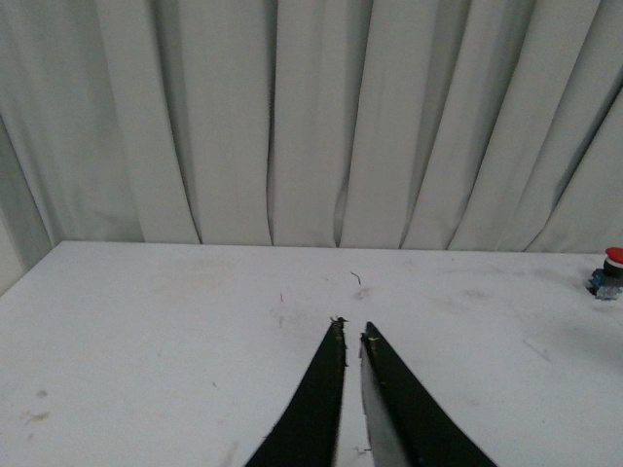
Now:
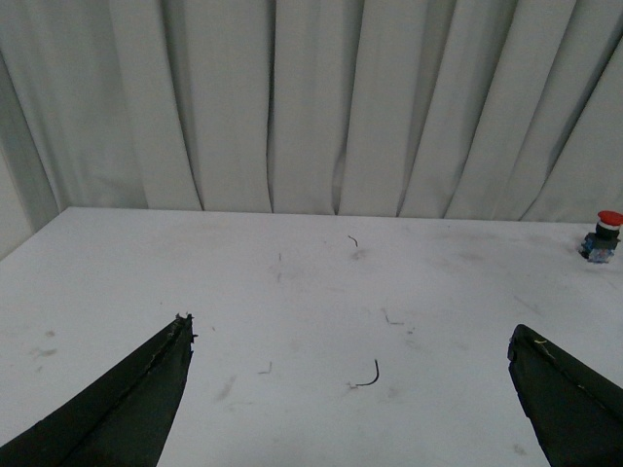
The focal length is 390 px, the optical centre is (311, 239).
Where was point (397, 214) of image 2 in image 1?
[400, 246]
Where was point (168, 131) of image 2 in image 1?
[165, 167]
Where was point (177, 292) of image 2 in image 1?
[175, 340]
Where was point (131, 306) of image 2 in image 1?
[128, 358]
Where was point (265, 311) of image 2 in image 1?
[267, 362]
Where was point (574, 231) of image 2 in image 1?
[580, 262]
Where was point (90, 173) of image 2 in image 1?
[83, 207]
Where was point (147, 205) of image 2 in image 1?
[143, 239]
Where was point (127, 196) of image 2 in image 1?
[121, 229]
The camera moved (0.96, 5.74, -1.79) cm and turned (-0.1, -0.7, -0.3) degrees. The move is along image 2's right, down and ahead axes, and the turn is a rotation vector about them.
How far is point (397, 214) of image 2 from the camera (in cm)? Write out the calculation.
Match in image 1: (400, 246)
Lens distortion: small
Without the rotation = (400, 246) rotated by (0.1, 0.7, 0.3) degrees = (405, 246)
Shift in y = 246 - 214 = 32 px
Pixels from centre = 246 - 239 = 7 px
Depth = (focal length * move down - pixels from centre * move ahead) / shift = (390 * 5.74 - 7 * (-1.79)) / 32 = (2238.6 - (-12.53)) / 32 = 2251.13 / 32 = 70.3 cm
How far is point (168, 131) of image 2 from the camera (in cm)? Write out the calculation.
Match in image 1: (165, 167)
Lens distortion: small
Without the rotation = (165, 167) rotated by (0.1, 0.7, 0.3) degrees = (171, 166)
Shift in y = 166 - 131 = 35 px
Pixels from centre = 166 - 239 = -73 px
Depth = (focal length * move down - pixels from centre * move ahead) / shift = (390 * 5.74 - (-73) * (-1.79)) / 35 = (2238.6 - 130.67) / 35 = 2107.93 / 35 = 60.2 cm
